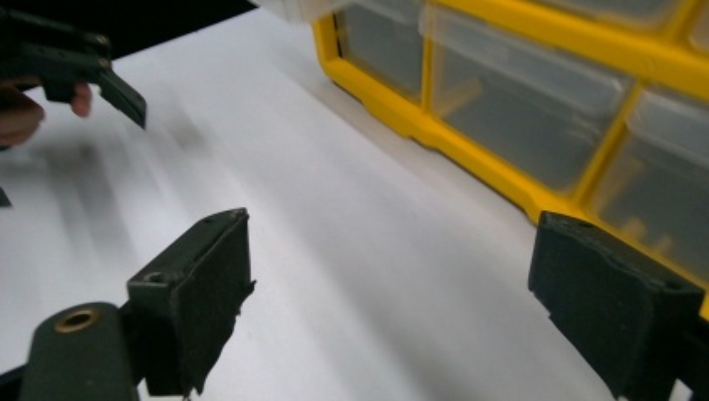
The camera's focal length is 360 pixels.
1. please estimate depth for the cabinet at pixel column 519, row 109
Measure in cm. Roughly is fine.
21 cm
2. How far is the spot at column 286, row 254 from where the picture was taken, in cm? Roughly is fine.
24 cm
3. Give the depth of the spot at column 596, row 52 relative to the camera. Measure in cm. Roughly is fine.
16 cm
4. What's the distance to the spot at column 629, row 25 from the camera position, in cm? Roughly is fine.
15 cm
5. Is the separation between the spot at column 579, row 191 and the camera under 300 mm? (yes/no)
yes
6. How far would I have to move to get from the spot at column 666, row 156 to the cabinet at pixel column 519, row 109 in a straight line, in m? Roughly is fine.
0.07 m
